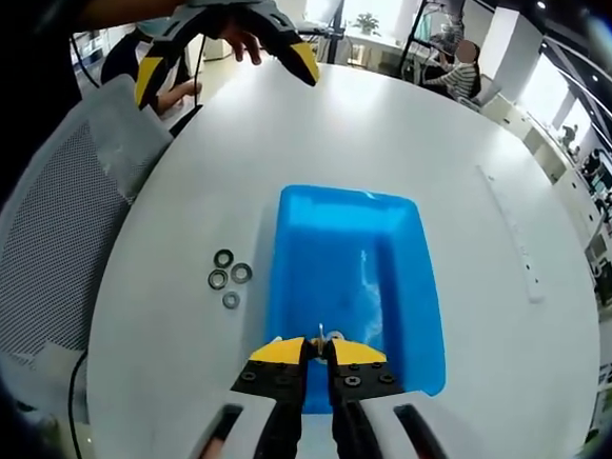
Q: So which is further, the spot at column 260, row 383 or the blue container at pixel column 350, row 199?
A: The blue container at pixel column 350, row 199
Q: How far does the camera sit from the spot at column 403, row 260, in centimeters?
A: 18.9 centimeters
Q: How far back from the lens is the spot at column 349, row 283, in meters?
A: 0.195 meters
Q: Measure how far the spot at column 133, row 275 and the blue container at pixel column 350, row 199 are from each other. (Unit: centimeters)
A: 23.1 centimeters
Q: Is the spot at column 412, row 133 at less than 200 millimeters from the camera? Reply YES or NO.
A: NO
